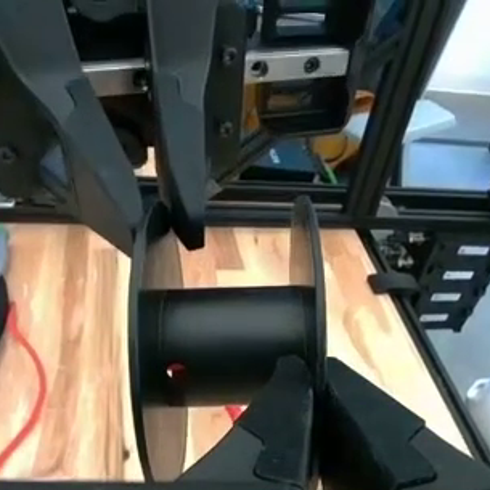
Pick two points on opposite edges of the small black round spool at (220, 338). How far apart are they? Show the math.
Actual size ≈ 3.8 cm
Endpoints: (130, 343), (325, 334)
Size in pixels = √((325 − 130)² + (343 − 334)²) = 195 px
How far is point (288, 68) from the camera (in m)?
0.180
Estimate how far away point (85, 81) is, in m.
0.132
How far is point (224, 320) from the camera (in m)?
0.116
